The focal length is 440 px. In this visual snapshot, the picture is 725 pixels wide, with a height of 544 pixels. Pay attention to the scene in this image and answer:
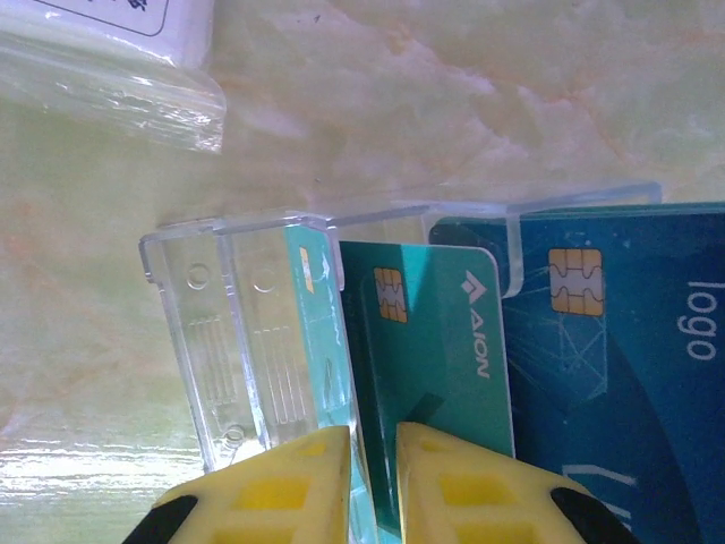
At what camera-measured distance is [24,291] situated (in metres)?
0.15

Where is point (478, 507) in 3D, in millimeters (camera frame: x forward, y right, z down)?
(60, 16, 32)

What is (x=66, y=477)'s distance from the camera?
0.525 feet

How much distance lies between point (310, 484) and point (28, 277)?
0.435 feet

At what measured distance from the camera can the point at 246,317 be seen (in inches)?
6.17

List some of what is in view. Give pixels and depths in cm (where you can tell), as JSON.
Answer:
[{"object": "teal card", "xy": [436, 363], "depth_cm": 8.3}, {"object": "clear rack", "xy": [227, 340]}]

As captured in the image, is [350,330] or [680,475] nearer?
[680,475]

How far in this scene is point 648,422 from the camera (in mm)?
69

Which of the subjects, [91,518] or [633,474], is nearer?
[633,474]

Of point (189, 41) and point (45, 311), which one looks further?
point (45, 311)

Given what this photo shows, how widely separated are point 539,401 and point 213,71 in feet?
0.44

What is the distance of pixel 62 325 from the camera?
0.491 ft

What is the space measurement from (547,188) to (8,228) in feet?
0.61

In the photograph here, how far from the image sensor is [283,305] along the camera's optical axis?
0.516 ft

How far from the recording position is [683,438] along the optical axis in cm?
6.6

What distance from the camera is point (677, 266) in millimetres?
61

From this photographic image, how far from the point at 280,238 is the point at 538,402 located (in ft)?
0.33

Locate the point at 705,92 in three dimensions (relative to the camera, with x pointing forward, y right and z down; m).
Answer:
(0.167, 0.130, -0.069)
